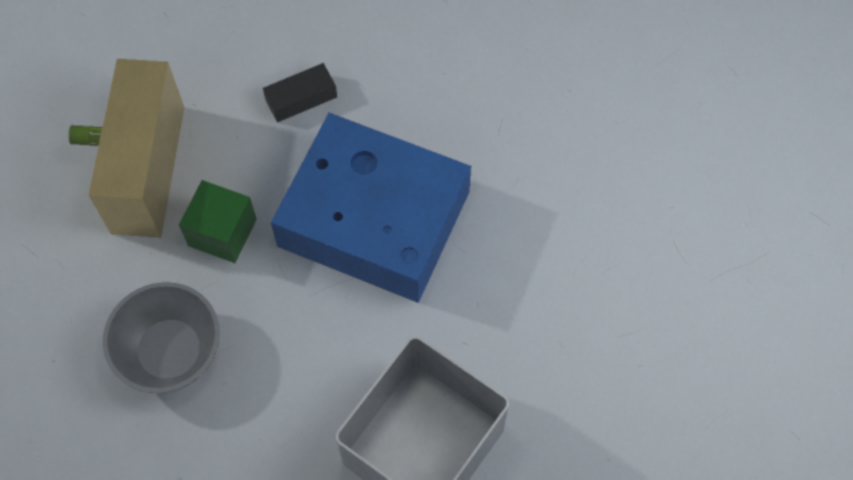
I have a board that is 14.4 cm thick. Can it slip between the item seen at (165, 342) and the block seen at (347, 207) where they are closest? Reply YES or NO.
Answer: NO
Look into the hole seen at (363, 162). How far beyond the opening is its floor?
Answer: around 0.9 cm
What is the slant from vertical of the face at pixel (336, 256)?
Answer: around 0°
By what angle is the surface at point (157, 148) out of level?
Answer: around 89°
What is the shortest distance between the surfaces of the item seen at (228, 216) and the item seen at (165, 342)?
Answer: around 4.8 cm
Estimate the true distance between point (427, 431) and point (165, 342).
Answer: around 25.1 cm
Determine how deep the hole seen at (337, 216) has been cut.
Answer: around 1.8 cm
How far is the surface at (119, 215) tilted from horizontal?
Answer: around 90°
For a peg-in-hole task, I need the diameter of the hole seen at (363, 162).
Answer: around 2.5 cm
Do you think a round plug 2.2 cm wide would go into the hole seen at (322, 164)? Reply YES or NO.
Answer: NO
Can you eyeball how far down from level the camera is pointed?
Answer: around 66°
